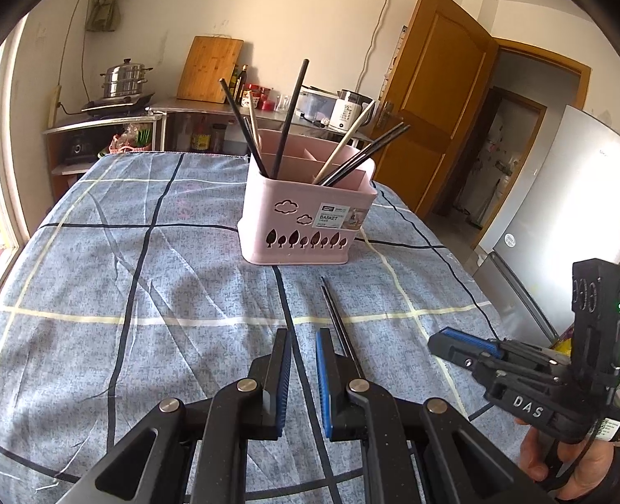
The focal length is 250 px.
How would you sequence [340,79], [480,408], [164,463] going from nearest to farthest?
[164,463]
[480,408]
[340,79]

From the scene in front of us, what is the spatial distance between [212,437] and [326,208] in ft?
0.84

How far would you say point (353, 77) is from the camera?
142.3cm

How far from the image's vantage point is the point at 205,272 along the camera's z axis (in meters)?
0.26

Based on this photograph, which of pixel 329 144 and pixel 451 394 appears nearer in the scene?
pixel 451 394

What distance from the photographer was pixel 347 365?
8.9 centimetres

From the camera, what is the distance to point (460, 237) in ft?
9.02

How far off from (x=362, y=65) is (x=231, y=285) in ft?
5.86

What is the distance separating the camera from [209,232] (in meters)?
0.31

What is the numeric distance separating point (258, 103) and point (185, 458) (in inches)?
63.42

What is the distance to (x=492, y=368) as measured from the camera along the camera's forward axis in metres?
0.12

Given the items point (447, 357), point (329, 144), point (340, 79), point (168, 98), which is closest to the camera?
point (447, 357)

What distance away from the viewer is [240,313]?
233mm

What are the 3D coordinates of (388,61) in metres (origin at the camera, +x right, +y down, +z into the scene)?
(0.559, -1.374, 1.379)

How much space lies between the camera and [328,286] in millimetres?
304

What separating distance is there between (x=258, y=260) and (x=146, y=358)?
0.567ft

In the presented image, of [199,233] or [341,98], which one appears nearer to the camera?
[199,233]

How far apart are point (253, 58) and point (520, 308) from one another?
1.87 metres

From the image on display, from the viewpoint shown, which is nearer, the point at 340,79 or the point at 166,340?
the point at 166,340

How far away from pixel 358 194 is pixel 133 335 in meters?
0.28

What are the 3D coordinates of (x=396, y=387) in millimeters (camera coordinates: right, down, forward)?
(86, 133, 215)

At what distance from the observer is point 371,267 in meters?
0.35

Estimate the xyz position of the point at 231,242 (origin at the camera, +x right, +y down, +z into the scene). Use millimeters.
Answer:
(-102, -13, 319)
